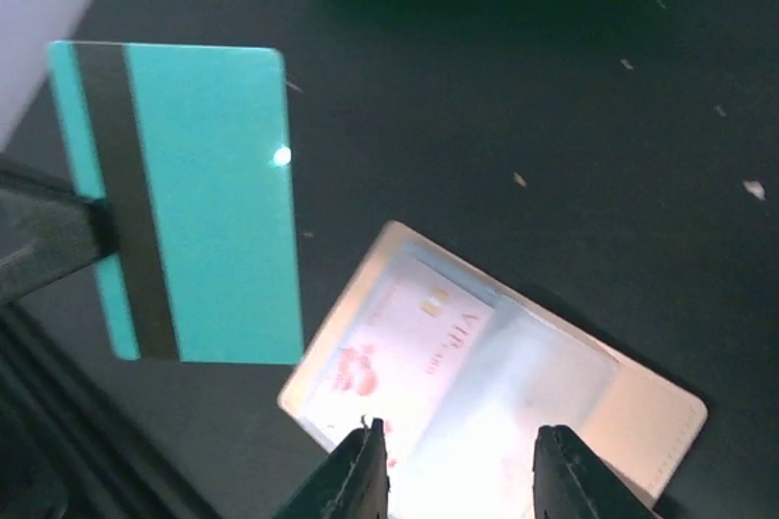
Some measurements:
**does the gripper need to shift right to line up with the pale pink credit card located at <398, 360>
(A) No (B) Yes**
A

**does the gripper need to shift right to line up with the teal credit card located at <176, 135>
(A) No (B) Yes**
A

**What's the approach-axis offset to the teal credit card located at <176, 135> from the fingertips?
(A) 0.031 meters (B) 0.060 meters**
B

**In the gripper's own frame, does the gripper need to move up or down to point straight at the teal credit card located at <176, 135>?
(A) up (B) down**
A

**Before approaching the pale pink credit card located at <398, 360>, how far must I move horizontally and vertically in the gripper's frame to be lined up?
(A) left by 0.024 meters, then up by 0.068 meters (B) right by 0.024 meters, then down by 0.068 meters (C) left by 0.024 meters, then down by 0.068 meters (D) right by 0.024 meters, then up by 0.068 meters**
C

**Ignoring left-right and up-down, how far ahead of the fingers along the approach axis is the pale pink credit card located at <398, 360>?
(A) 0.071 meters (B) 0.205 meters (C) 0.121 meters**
C

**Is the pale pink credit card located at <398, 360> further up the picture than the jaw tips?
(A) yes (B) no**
A

